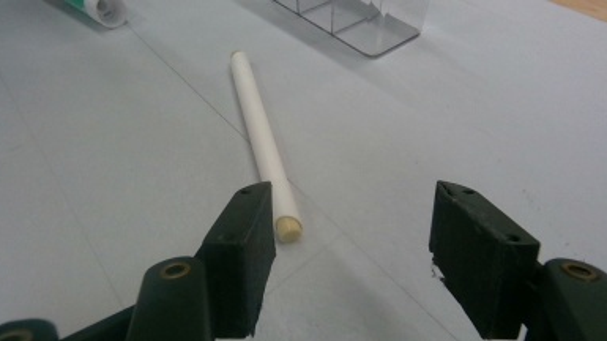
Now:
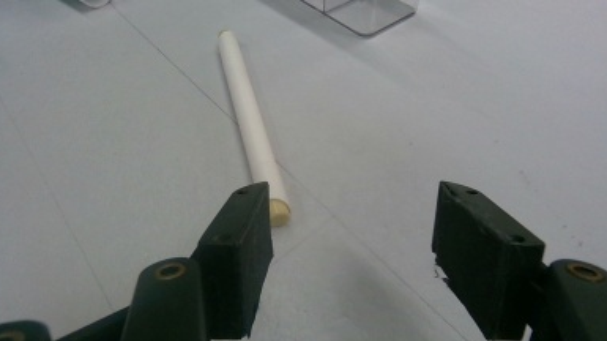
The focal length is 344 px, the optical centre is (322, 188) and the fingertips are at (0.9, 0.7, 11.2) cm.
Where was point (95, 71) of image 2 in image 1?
[111, 90]
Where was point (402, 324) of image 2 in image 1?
[411, 339]
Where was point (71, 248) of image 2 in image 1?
[90, 262]
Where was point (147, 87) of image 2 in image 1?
[162, 106]
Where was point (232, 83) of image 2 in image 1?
[244, 102]
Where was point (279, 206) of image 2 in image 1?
[291, 222]
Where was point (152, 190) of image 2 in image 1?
[168, 206]
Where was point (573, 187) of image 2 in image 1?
[574, 205]
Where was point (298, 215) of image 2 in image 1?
[309, 231]
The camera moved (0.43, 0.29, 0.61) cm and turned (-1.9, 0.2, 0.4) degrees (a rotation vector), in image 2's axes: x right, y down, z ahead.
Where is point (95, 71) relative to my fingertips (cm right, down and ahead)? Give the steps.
In image 1: (111, 90)
Lens distortion: small, but the parallax is too slight for a reliable depth
Depth ≈ 21.5 cm
Right of the camera ≈ -14.4 cm
Down from the camera ≈ -7.4 cm
Offset = (right, down, depth) − fingertips = (-14.4, -7.4, 21.5) − (0.9, 0.7, 11.2) = (-15.3, -8.1, 10.3) cm
Is that point where the fingertips would close? no
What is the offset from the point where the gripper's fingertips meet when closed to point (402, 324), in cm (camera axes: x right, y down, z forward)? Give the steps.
In image 1: (411, 339)
Lens distortion: small
With the camera's turn undone = (411, 339) rotated by (1.9, -0.2, -0.4) degrees = (410, 325)
Parallax in x = 410 − 402 = 8 px, too small to triangulate
Depth ≈ 12.9 cm
Right of the camera = (x − centre x) × depth ÷ focal length = (402 − 322) × 12.9 ÷ 344 = 3.0 cm
Down from the camera = (y − centre y) × depth ÷ focal length = (324 − 188) × 12.9 ÷ 344 = 5.1 cm
Offset = (right, down, depth) − fingertips = (3.0, 5.1, 12.9) − (0.9, 0.7, 11.2) = (2.1, 4.4, 1.7) cm
Is that point where the fingertips would close? no
